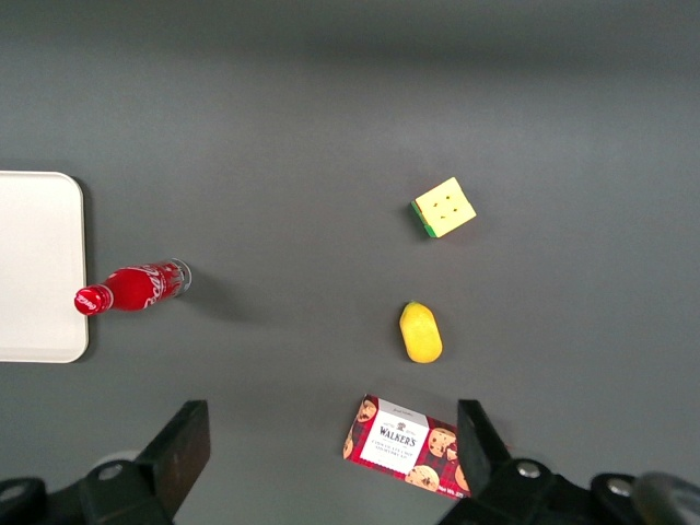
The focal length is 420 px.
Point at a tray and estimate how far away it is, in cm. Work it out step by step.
Position in the image: (39, 266)
Edges: (44, 172), (44, 362)
Span in pixels = 362 − 172 = 190 px
Actual span ≈ 27.0 cm
Depth = focal length × actual span ÷ span in pixels = 420 × 27.0 ÷ 190 = 59.7 cm
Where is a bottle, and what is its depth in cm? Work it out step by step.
Position in the image: (132, 288)
Edges: (129, 266), (136, 310)
Span in pixels = √((136 − 129)² + (310 − 266)²) = 45 px
Actual span ≈ 5.0 cm
Depth = focal length × actual span ÷ span in pixels = 420 × 5.0 ÷ 45 = 46.7 cm
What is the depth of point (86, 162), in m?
0.581
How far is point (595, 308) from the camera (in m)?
0.596
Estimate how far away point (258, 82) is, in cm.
57.3
